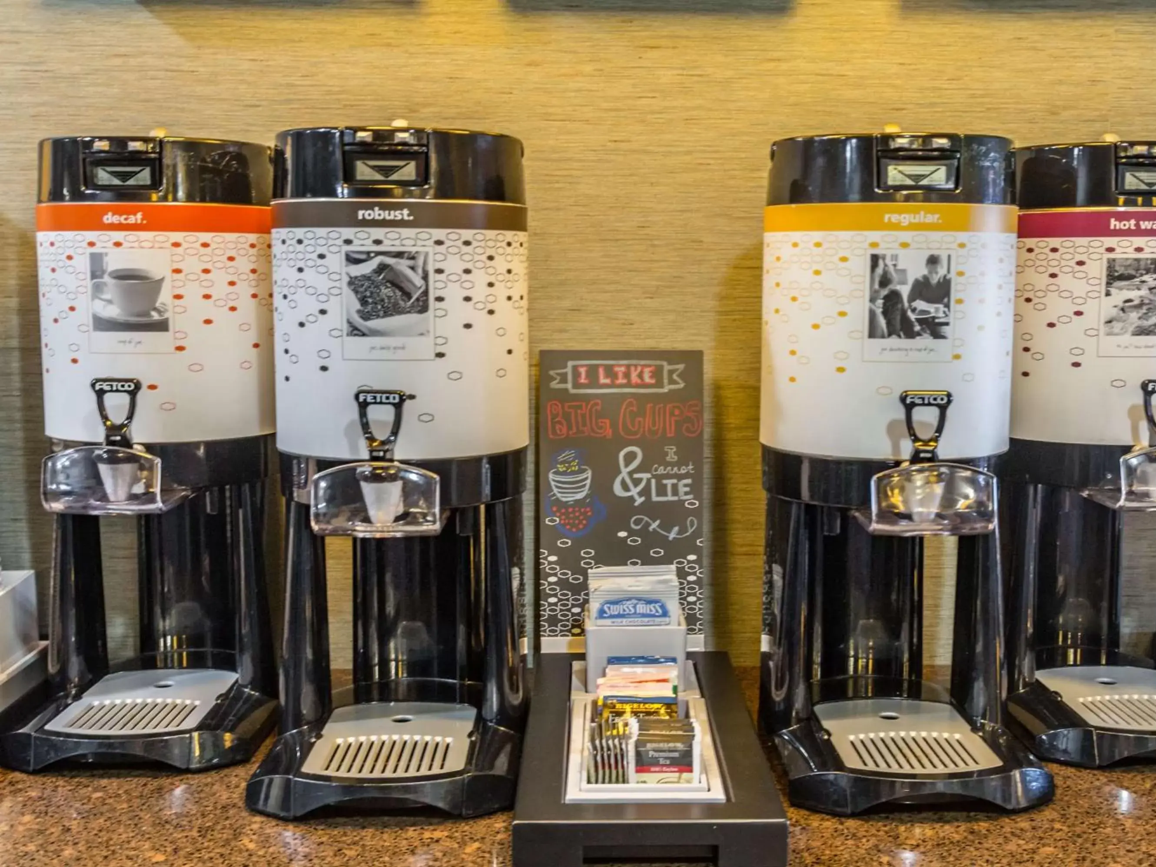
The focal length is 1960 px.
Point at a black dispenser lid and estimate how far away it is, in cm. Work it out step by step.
Pixel: (399, 163)
Edges: (279, 161), (524, 171)
Span in pixels = √((524 - 279)² + (171 - 161)²) = 245 px
Real span ≈ 21.2 cm
Distance = focal length × real span / span in pixels = 1960 × 21.2 / 245 = 169.6 cm
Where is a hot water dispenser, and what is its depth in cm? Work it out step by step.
Pixel: (1116, 448)
Edges: (1111, 761), (1116, 141)
Span in pixels = √((1116 - 1111)² + (761 - 141)²) = 620 px
Real span ≈ 57.9 cm
Distance = focal length × real span / span in pixels = 1960 × 57.9 / 620 = 183.0 cm
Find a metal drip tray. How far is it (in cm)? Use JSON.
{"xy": [1131, 700], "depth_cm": 190.0}
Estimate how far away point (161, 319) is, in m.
1.783
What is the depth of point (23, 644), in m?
1.950
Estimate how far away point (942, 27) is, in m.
1.993
